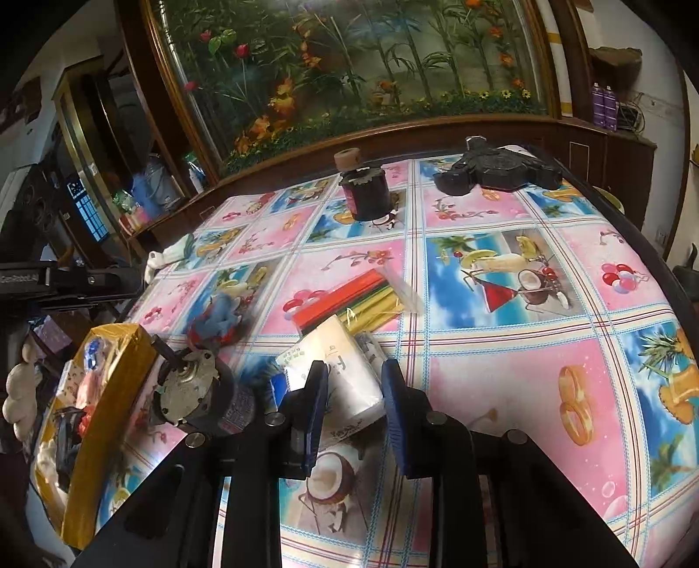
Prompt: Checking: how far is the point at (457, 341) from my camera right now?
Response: About 16.7 cm.

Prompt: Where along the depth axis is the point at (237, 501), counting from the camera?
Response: I'd say 4.5 cm.

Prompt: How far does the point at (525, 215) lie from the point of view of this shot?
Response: Depth: 24.2 cm.

